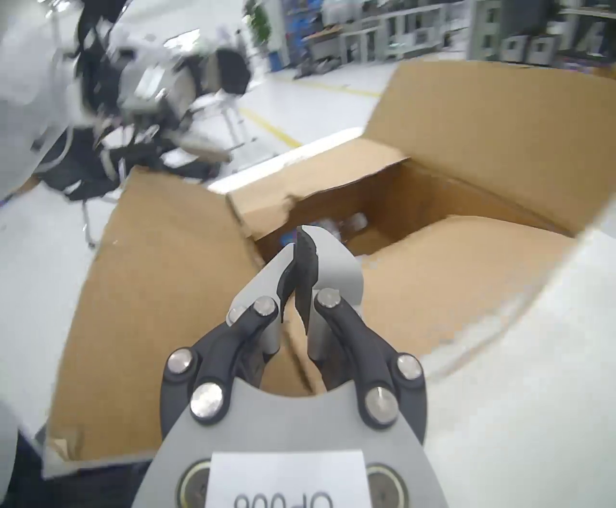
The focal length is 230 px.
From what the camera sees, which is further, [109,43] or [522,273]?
[109,43]

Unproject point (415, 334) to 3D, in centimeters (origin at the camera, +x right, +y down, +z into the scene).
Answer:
(7.8, 5.9, 15.1)

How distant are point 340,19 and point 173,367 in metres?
6.66

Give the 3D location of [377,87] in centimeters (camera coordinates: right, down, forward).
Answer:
(113.4, -224.9, 318.3)

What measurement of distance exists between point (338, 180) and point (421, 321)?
194 millimetres

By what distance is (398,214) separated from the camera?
0.36 metres

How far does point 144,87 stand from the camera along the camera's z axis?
0.21 m

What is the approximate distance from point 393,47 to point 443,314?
5617mm

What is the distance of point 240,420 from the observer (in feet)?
0.18

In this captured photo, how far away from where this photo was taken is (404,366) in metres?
0.07

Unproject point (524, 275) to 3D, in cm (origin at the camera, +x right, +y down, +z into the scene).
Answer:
(16.5, 2.2, 15.6)

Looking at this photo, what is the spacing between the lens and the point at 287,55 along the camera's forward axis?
19.689 ft

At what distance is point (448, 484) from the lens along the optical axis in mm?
193

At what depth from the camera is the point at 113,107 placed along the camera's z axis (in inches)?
8.52

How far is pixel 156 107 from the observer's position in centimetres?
20.9

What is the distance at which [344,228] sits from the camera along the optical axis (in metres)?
0.43

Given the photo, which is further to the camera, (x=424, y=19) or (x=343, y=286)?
(x=424, y=19)

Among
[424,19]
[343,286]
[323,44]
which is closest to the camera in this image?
[343,286]

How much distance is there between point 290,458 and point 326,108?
3521 mm

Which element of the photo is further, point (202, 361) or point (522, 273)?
point (522, 273)

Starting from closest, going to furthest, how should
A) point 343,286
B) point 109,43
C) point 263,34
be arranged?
point 343,286
point 109,43
point 263,34

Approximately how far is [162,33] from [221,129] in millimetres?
4726

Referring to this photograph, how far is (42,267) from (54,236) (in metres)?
0.51
